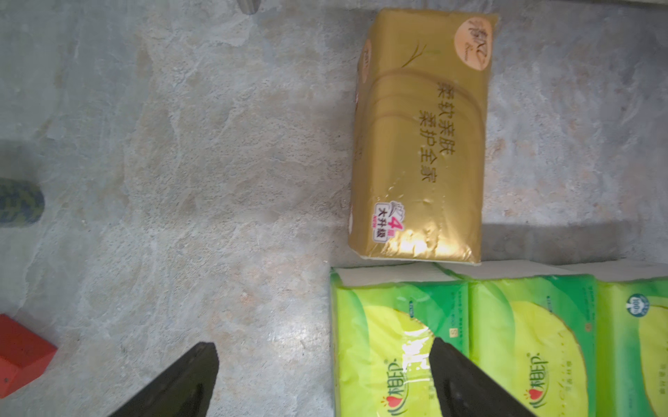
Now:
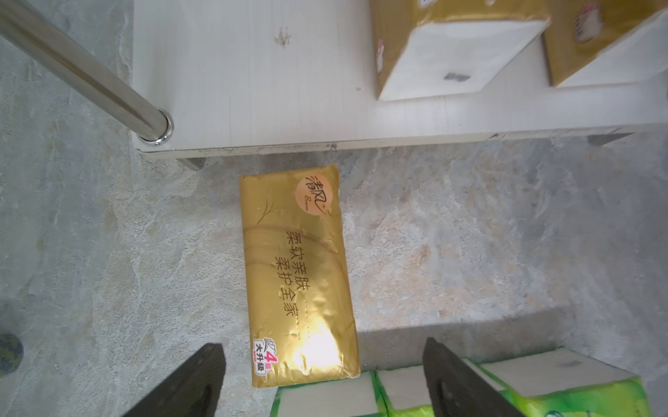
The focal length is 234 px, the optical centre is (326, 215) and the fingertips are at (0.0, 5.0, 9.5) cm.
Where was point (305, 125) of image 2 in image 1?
out of view
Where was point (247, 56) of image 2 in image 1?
out of view
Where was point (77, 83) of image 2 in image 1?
out of view
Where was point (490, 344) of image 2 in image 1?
[550, 249]
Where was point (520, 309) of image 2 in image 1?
[587, 217]
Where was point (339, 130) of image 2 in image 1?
out of view
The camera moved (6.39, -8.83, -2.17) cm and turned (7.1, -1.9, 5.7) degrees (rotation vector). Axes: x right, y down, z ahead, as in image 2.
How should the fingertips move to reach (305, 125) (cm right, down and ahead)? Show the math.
Match in image 1: out of view, so can't triangulate
Depth ≈ 19.4 cm
Right of the camera ≈ -1.7 cm
Down from the camera ≈ -7.1 cm
From the fingertips = (right, down, depth) − fingertips = (-1.7, -7.1, 19.4) − (0.0, 5.0, 9.5) = (-1.7, -12.1, 9.9) cm
Between the fingers? no
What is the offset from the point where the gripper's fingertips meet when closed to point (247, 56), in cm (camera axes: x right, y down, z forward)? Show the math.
Match in image 1: out of view, so can't triangulate
Depth ≈ 19.4 cm
Right of the camera ≈ -6.5 cm
Down from the camera ≈ -12.4 cm
From the fingertips = (right, down, depth) − fingertips = (-6.5, -12.4, 19.4) − (0.0, 5.0, 9.5) = (-6.5, -17.4, 9.9) cm
Between the fingers? no
